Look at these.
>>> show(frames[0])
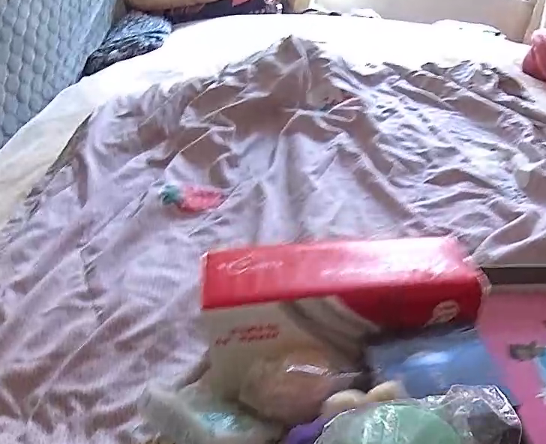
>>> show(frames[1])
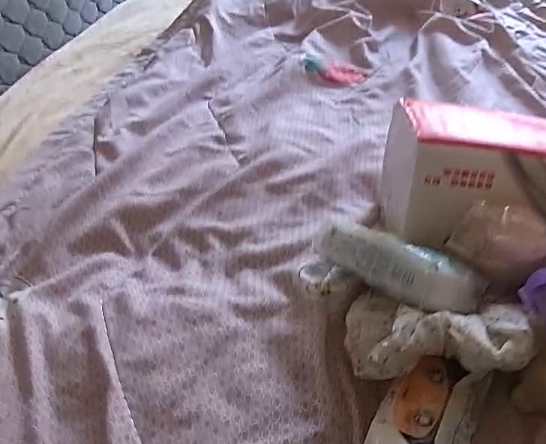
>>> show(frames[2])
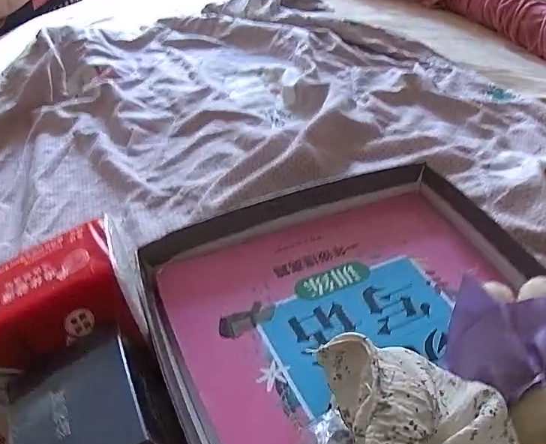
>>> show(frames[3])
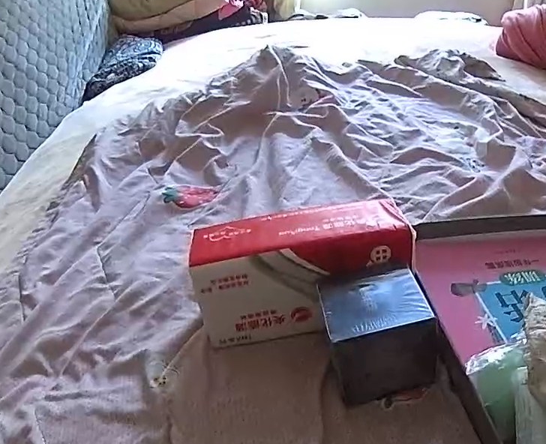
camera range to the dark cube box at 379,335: 292 millimetres.
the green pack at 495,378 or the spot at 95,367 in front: The green pack at 495,378.
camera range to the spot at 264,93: 792 millimetres.
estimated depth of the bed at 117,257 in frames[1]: 283 millimetres.
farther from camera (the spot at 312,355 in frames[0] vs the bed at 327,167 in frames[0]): The bed at 327,167 in frames[0].
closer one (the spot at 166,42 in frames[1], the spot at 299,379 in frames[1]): The spot at 299,379 in frames[1].
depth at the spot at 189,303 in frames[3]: 436 millimetres.
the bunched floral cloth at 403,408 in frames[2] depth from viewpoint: 112 millimetres.
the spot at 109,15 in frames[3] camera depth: 1681 millimetres.
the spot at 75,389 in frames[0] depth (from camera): 307 millimetres.
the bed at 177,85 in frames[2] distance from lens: 595 millimetres.
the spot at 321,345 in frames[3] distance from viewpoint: 369 millimetres.
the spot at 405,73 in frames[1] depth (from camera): 474 millimetres.
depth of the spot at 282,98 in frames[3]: 805 millimetres.
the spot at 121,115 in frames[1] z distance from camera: 403 millimetres.
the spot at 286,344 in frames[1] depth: 220 millimetres.
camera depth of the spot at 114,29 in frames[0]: 1447 millimetres.
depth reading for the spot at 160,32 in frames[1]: 599 millimetres.
